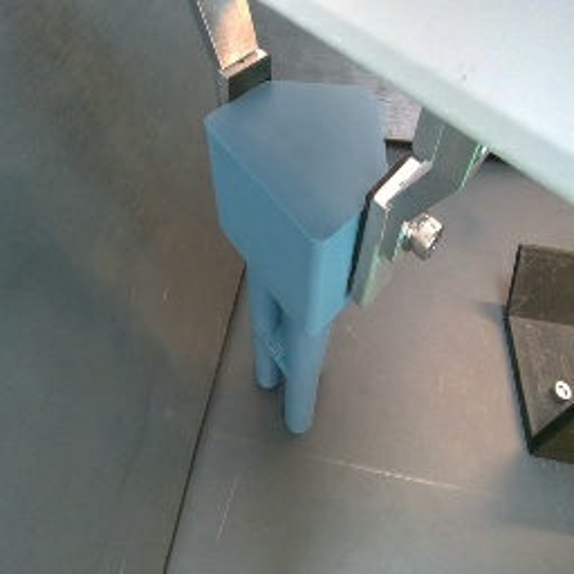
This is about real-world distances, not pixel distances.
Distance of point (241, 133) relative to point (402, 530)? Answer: ~0.185 m
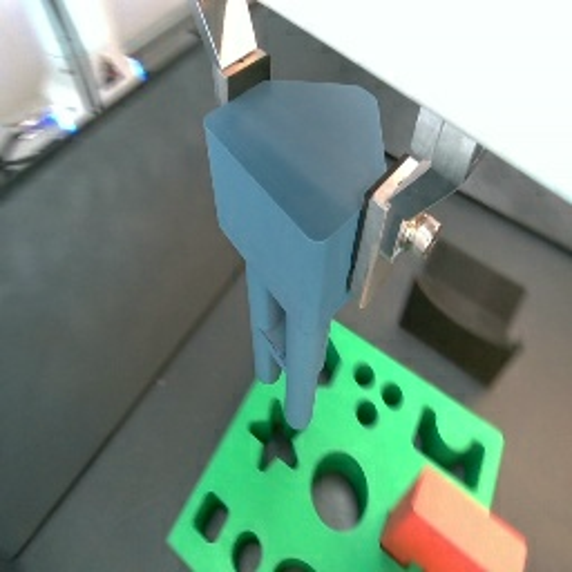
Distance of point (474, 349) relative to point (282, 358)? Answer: ~0.282 m
